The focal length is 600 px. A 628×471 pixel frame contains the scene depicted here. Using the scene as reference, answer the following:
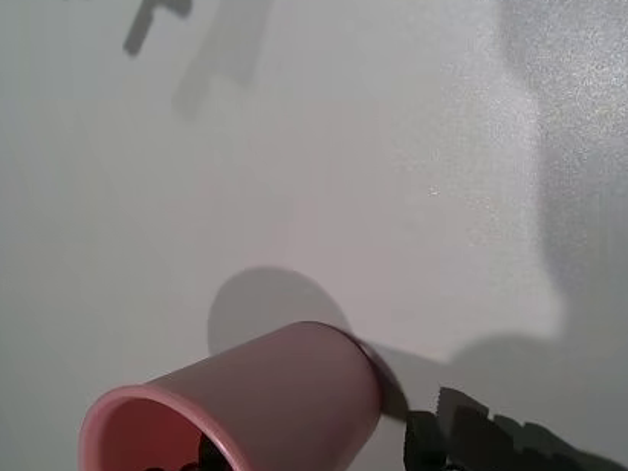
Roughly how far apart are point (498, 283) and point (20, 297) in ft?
0.82

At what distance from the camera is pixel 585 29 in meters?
0.16

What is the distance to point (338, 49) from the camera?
195 millimetres

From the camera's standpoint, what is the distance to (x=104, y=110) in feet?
0.83

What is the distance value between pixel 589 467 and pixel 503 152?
3.80 inches

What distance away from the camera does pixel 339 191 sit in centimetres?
20.4

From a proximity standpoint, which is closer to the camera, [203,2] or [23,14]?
[203,2]

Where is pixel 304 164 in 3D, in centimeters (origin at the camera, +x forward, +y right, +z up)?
(20.9, -0.3, 2.4)

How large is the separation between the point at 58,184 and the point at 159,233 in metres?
0.07

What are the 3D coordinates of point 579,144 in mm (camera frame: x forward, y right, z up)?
(165, 71, 24)

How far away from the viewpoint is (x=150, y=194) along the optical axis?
0.25 m

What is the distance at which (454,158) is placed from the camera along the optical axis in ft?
0.60

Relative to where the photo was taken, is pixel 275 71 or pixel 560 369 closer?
pixel 560 369

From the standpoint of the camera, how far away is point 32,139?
28.3 cm

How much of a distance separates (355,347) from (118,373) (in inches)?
5.28

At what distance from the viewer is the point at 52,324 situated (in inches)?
11.89

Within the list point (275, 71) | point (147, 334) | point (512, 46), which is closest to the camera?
point (512, 46)

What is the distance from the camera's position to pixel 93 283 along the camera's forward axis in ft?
0.92

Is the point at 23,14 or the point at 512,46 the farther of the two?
the point at 23,14

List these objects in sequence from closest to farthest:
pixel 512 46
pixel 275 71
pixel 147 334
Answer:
pixel 512 46 < pixel 275 71 < pixel 147 334

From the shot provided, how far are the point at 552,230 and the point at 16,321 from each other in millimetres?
279

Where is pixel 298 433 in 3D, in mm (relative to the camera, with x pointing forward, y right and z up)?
(157, -4, -53)
